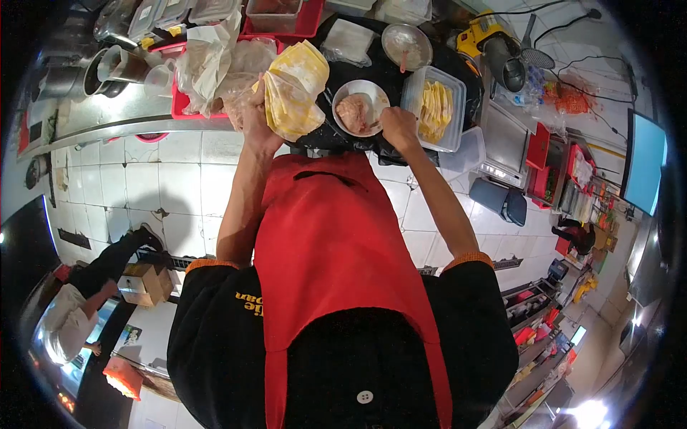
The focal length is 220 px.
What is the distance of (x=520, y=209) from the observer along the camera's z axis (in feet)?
4.540

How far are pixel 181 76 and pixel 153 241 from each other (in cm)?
164.4

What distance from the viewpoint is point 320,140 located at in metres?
0.617

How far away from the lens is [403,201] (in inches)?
69.19

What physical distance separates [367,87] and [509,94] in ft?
2.241

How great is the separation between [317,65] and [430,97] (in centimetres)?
36.0

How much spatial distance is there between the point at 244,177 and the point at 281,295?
8.83 inches

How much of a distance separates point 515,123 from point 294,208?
113.6cm

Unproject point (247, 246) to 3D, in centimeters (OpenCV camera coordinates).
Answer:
(-17.1, 5.8, 38.8)

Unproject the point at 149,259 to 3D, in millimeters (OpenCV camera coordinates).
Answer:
(-1577, 366, 1307)

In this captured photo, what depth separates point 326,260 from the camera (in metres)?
0.256

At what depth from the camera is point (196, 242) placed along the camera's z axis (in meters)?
1.469

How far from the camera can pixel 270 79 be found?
27.3 centimetres

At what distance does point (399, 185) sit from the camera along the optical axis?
172.1 cm

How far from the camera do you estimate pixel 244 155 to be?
1.105 feet

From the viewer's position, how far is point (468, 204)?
191.6cm

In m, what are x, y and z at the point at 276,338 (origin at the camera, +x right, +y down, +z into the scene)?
(-0.059, 0.117, 0.181)

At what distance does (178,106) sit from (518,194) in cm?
216.0
